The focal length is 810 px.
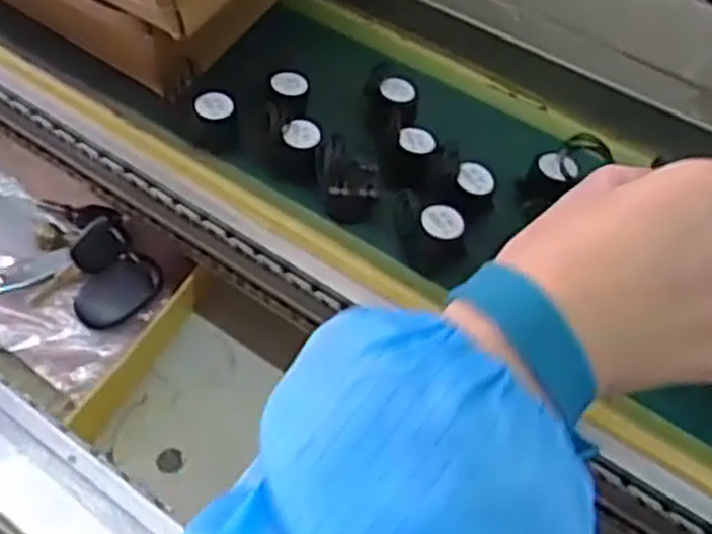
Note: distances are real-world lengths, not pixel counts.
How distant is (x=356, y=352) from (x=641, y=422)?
0.689 ft

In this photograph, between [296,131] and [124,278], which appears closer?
[296,131]

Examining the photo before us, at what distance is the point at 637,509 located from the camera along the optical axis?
0.385 meters

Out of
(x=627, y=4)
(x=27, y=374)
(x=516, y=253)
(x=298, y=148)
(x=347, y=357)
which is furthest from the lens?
(x=627, y=4)

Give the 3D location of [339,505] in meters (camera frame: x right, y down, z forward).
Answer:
(-0.005, 0.060, 0.211)

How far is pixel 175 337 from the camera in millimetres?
509

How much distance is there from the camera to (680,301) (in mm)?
253

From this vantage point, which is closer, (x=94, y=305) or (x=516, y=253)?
(x=516, y=253)

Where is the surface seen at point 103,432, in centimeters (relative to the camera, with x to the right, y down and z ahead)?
(-14.6, 9.4, 46.6)

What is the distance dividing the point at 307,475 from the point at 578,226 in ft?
0.383

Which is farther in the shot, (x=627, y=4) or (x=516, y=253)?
(x=627, y=4)

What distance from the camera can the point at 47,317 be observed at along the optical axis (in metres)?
0.494

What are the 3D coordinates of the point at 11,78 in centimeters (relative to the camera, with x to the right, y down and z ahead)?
(-21.4, -11.7, 48.0)

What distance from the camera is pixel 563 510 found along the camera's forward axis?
0.747ft

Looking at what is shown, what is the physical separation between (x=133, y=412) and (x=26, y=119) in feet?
0.620

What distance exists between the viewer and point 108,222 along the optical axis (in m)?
0.515

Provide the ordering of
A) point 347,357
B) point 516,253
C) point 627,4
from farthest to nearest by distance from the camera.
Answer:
1. point 627,4
2. point 516,253
3. point 347,357

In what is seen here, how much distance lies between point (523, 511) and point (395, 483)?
1.38 inches

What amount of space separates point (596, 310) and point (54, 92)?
0.358 metres

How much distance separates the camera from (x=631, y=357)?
256 mm

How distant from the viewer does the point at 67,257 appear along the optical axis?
1.656 feet

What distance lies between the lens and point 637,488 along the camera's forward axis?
38.0cm

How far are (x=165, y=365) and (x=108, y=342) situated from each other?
0.037 meters
